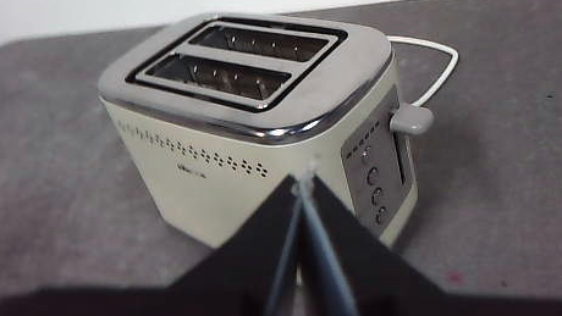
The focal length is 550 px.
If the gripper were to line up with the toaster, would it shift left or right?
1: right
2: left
2: left
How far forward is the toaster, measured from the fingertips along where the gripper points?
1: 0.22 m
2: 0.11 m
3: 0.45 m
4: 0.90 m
1: 0.22 m
